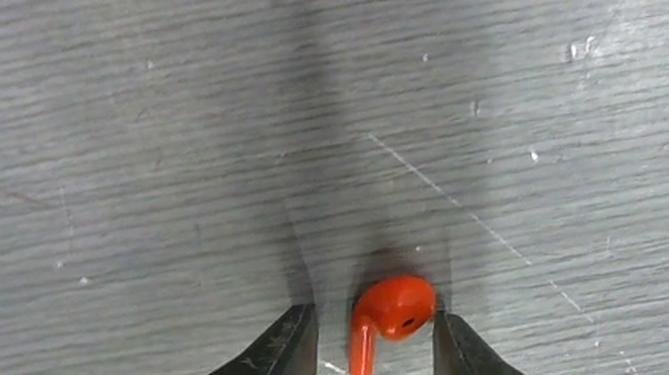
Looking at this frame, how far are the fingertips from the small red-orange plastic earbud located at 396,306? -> About 0.011 m.
